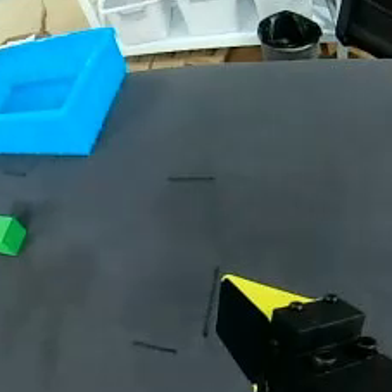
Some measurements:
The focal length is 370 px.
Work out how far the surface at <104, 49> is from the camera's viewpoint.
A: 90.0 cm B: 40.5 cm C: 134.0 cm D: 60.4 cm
B
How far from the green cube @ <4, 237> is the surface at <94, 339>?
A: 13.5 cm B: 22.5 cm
A
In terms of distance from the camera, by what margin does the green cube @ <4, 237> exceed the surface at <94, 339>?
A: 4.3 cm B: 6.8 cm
A
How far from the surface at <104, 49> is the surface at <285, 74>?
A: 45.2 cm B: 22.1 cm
B
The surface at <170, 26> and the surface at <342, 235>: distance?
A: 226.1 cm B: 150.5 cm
B
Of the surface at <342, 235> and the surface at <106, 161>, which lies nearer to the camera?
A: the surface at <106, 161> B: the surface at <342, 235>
B
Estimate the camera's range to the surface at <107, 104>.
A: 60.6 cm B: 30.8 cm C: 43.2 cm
C
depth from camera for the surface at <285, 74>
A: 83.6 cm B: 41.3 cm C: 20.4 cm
B
